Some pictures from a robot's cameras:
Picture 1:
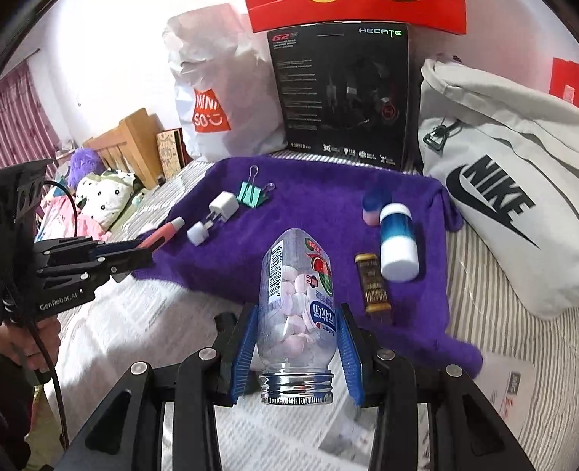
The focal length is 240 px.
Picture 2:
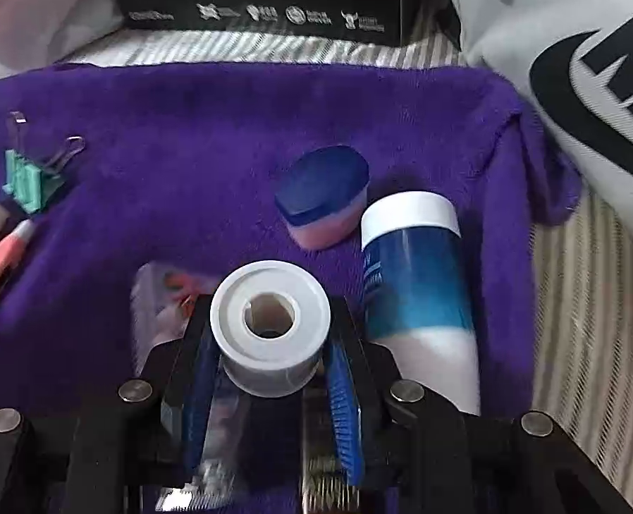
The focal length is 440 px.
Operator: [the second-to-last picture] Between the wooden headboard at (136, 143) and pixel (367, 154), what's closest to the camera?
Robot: Pixel (367, 154)
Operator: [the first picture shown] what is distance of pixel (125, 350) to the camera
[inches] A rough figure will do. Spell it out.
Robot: Eight inches
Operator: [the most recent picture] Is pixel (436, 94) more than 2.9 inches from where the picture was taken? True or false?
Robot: True
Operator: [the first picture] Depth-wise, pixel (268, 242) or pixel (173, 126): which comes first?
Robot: Pixel (268, 242)
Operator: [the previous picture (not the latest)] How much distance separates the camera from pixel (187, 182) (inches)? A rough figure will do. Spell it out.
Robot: Seventeen inches
